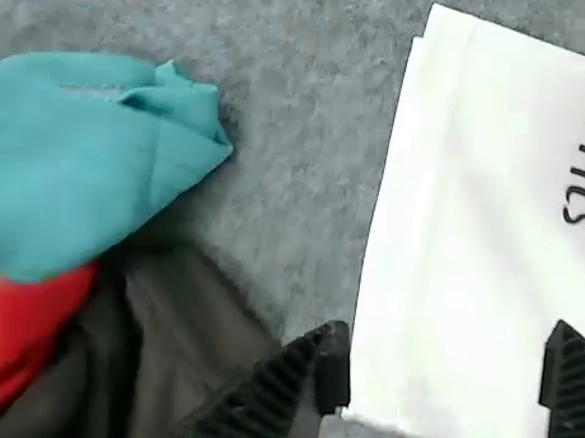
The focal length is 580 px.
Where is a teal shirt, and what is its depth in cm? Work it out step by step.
Pixel: (82, 146)
Opposite edges: (105, 53), (105, 250)
Apparent size = 250 − 53 = 197 px
True size ≈ 6.4 cm
Distance from the camera = focal length × true size / apparent size = 580 × 6.4 / 197 = 18.8 cm
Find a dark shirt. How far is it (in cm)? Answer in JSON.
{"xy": [157, 349], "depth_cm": 18.6}
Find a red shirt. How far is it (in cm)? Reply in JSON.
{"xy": [22, 323], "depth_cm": 16.4}
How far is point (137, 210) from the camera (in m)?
0.179
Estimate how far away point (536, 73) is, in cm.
20.4
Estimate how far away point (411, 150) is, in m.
0.206
